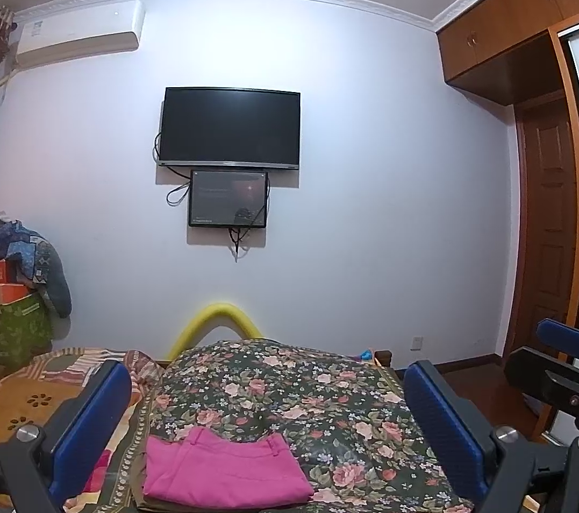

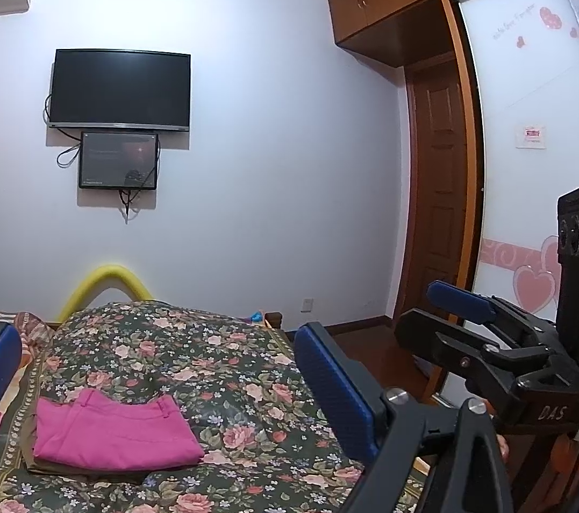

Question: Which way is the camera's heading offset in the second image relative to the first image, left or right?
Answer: Right.

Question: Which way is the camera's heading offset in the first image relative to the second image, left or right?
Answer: Left.

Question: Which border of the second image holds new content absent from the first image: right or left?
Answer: Right.

